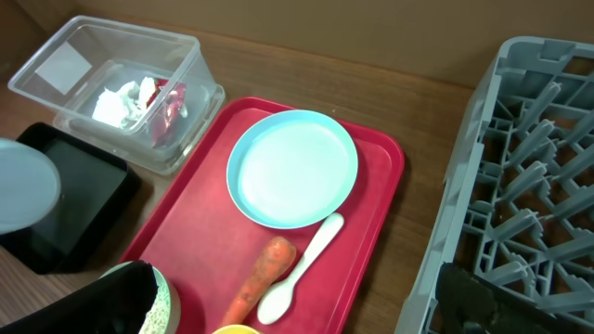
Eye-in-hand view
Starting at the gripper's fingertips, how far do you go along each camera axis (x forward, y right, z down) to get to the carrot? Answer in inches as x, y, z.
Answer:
[9.8, -0.7, 2.7]
